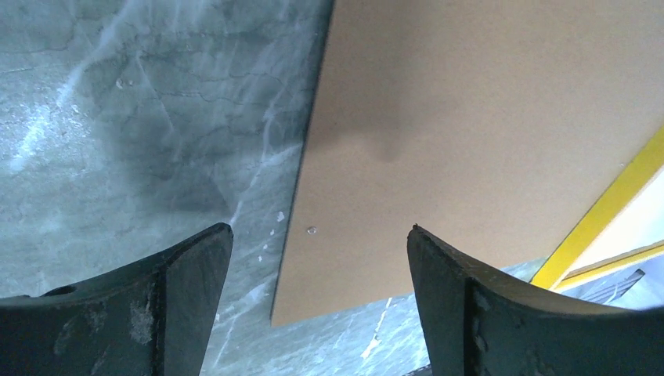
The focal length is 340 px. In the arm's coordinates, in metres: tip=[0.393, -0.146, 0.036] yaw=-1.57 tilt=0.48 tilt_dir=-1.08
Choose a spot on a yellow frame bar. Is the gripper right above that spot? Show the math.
Yellow frame bar: pixel (646, 164)
Going straight down, the gripper lands at: (298, 196)
Offset right in the picture ≈ 0.313 m
Offset up in the picture ≈ -0.055 m (as if seen from straight overhead; perspective puts the point's pixel above the landing spot)
Picture right, in the arm's axes = (cos(yaw), sin(yaw)) = (cos(-1.57), sin(-1.57)) = (0.001, -1.000)
Picture up, in the arm's axes = (-sin(yaw), cos(yaw)) = (1.000, 0.001)
Move = offset right * picture right + offset up * picture up = 0.313 * (0.001, -1.000) + (-0.055) * (1.000, 0.001) = (-0.055, -0.313) m
Target = tip + move = (0.393, -0.146) + (-0.055, -0.313) = (0.338, -0.459) m
Distance to move = sqrt((-0.055)^2 + (-0.313)^2) = 0.318 m
Lined up (within 0.02 m)? 0.318 >= 0.02, so no
